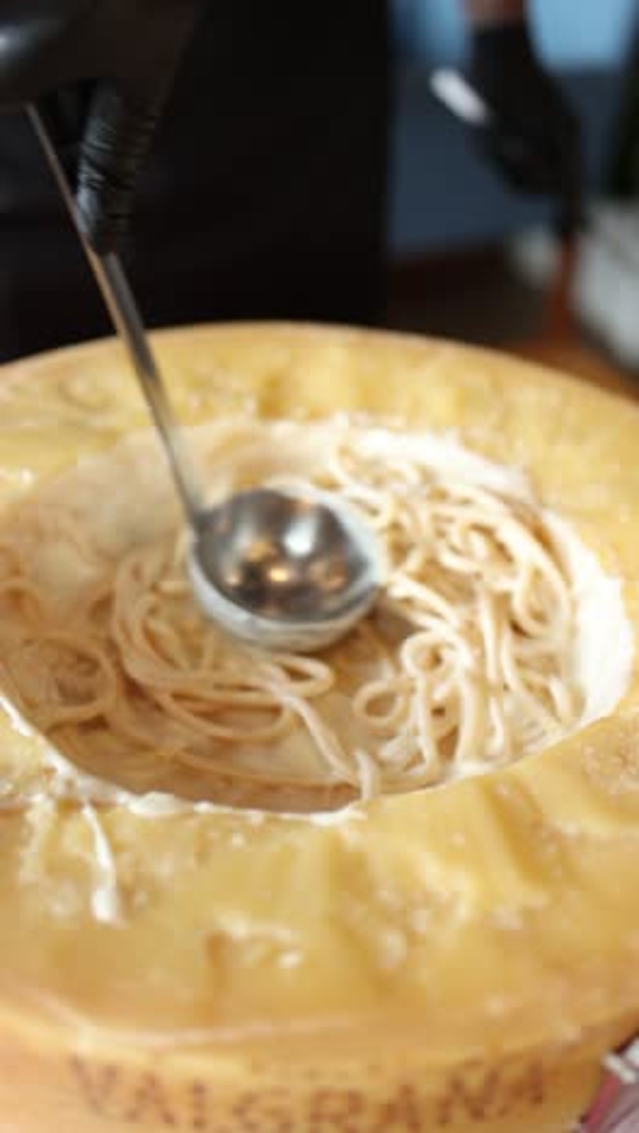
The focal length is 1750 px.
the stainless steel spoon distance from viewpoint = 89 cm
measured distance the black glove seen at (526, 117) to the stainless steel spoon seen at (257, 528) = 44 cm
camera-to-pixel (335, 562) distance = 89 cm
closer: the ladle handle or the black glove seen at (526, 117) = the ladle handle
